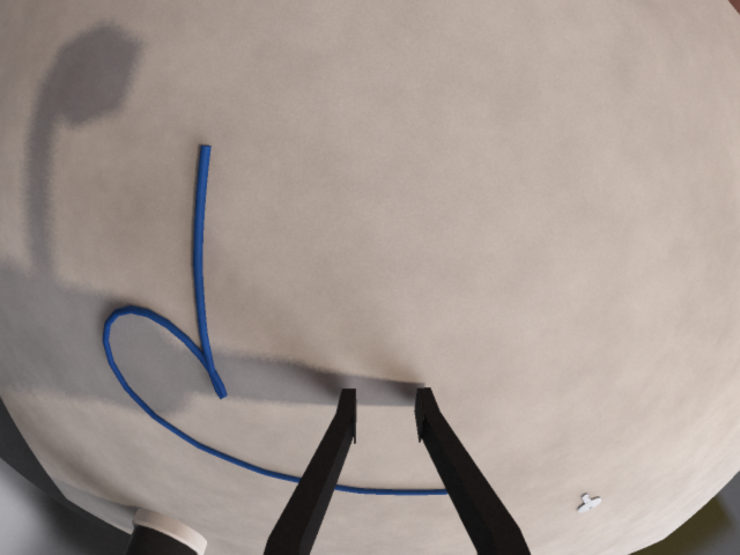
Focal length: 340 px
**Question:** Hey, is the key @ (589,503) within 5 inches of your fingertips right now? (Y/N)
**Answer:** N.

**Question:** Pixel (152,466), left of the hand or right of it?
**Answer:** Left.

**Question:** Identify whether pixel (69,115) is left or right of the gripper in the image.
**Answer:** Left.

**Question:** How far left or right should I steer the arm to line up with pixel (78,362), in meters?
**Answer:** Left by 0.201 meters.

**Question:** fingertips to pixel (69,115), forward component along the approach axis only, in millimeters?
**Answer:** 7 millimeters.

